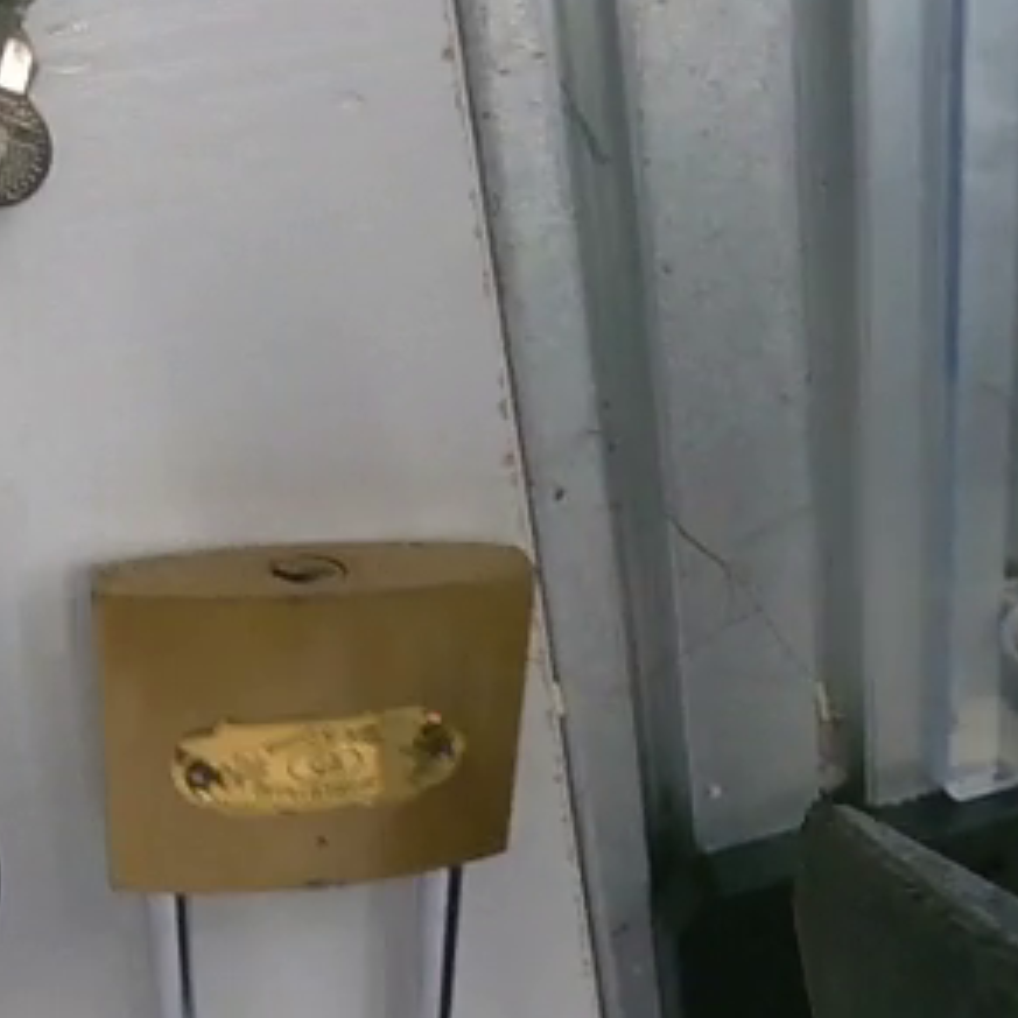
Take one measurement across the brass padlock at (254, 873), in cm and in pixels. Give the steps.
True span ≈ 4.7 cm
Opposite edges: (115, 877), (464, 867)
Span in pixels = √((464 − 115)² + (877 − 867)²) = 349 px
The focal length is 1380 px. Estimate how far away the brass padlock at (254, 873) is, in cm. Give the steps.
Depth = focal length × true span ÷ span in pixels = 1380 × 4.7 ÷ 349 = 18.6 cm
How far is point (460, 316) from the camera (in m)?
0.172
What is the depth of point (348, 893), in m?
0.212
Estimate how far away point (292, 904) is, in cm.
21.1
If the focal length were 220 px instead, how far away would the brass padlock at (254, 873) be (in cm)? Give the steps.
Depth = focal length × true span ÷ span in pixels = 220 × 4.7 ÷ 349 = 3.0 cm
